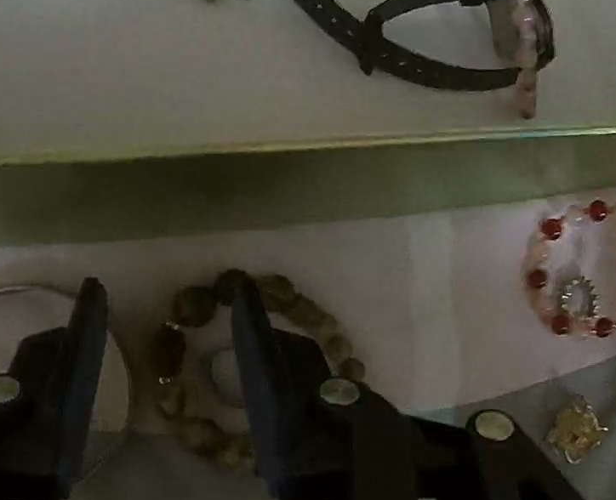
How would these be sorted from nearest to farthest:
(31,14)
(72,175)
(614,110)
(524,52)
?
(72,175) < (31,14) < (524,52) < (614,110)

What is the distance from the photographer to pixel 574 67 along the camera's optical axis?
0.213m

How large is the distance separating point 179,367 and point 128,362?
0.014m

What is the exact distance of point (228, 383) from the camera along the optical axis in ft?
0.468

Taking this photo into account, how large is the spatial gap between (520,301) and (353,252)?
0.228 ft

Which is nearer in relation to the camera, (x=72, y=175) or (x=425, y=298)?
(x=72, y=175)

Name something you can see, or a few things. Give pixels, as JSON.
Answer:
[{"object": "brown bead bracelet", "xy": [169, 351]}]

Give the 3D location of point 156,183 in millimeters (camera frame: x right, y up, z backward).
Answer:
(-26, 12, -88)

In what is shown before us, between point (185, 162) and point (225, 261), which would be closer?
point (185, 162)

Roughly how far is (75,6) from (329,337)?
0.431 feet

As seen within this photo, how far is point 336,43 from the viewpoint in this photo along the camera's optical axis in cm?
17.2

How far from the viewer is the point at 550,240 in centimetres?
19.0

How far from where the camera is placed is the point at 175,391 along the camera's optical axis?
13.7cm

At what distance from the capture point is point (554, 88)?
0.671 ft

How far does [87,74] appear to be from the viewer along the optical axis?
14.1cm

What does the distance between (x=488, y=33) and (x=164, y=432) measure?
0.625 feet

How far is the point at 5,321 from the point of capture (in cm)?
12.4

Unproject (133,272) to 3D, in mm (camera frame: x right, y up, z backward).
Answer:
(-47, -7, -138)
